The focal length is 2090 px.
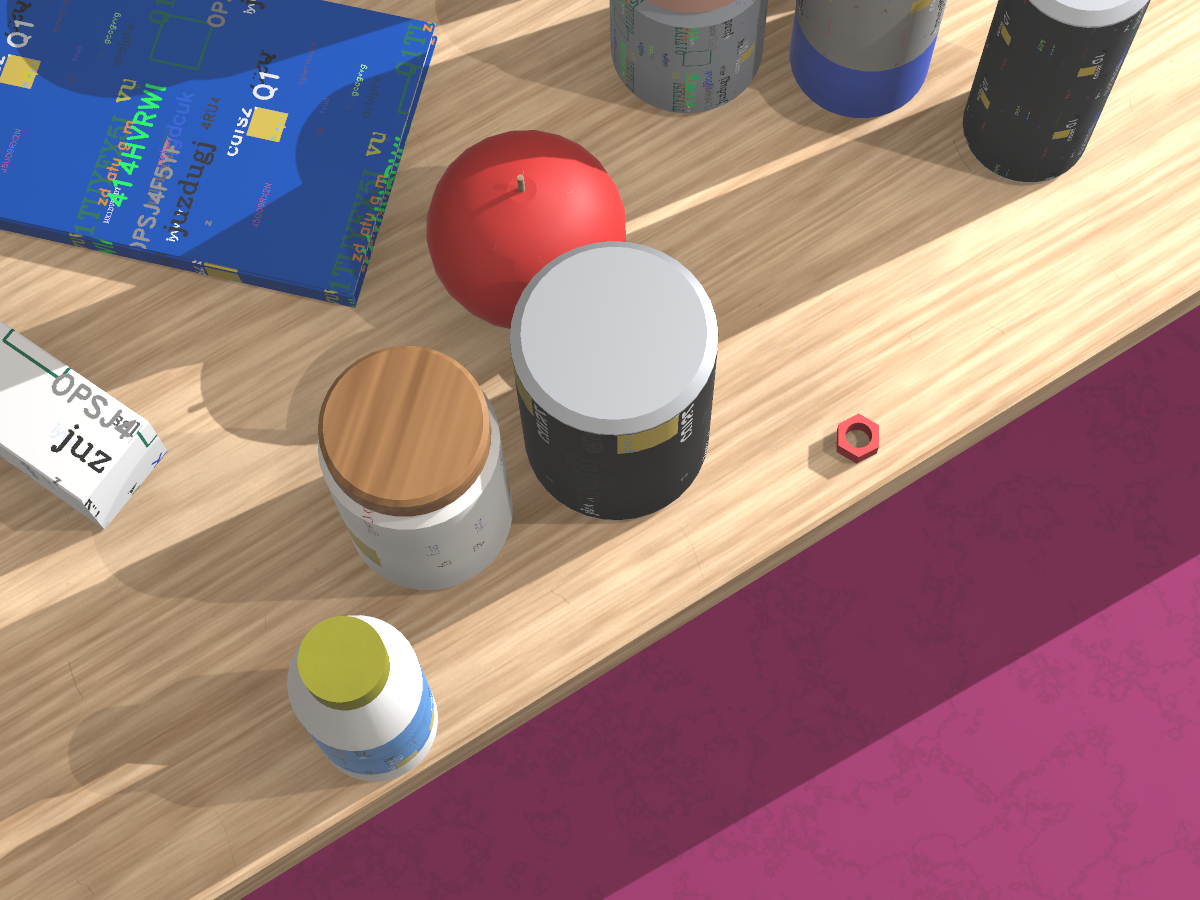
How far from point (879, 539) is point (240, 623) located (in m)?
1.040

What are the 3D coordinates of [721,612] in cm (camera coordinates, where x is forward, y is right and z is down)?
(176.8, 10.3, 13.8)

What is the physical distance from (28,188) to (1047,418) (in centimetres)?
114.2

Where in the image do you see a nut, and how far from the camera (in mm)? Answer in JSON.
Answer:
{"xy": [861, 426], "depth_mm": 836}

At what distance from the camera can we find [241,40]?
89.1 centimetres

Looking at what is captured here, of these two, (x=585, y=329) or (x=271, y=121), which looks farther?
(x=271, y=121)

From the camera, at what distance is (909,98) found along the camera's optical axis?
886 mm

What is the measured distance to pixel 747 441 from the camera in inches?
33.07

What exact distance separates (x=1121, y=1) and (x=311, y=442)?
355 millimetres

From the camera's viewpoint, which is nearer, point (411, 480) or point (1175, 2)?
point (411, 480)

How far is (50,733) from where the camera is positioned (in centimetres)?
80.6

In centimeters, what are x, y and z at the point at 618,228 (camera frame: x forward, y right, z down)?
(81.6, 0.7, -8.7)

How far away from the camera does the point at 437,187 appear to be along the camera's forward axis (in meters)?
0.821

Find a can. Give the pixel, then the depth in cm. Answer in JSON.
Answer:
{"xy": [615, 378], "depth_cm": 73.2}

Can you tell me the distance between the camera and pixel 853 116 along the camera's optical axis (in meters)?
0.886

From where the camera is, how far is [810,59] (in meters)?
0.863

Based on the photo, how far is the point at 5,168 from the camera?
872mm

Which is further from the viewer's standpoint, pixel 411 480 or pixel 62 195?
pixel 62 195

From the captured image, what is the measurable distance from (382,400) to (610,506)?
0.383ft
